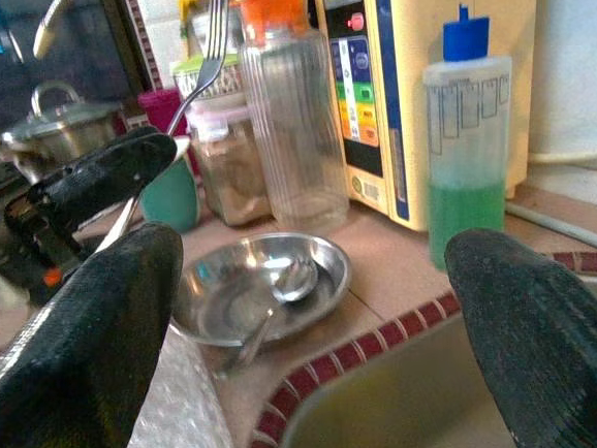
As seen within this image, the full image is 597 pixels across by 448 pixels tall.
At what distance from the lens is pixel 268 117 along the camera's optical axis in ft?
1.402

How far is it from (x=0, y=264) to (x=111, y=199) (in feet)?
0.210

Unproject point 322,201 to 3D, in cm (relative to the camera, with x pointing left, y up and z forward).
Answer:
(-2.6, 2.4, 45.5)

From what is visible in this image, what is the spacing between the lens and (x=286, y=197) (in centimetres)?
46.5

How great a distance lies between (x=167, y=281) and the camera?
88 mm

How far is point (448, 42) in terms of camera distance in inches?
11.61

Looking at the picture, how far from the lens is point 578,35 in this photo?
378mm

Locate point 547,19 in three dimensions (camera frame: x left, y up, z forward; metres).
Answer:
(-0.235, 0.193, 0.395)

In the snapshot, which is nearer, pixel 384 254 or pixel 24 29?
pixel 384 254

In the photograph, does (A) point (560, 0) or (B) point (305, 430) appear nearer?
(B) point (305, 430)

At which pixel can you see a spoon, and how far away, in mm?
[291, 279], 383 mm

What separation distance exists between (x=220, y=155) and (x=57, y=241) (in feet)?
0.896

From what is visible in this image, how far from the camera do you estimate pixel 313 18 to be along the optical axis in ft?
1.396

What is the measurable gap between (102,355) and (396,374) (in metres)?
0.294

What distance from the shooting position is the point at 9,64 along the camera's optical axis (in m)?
0.863

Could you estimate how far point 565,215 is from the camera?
1.337 feet

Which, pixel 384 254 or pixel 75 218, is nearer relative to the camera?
pixel 75 218

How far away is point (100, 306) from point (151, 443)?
222 mm
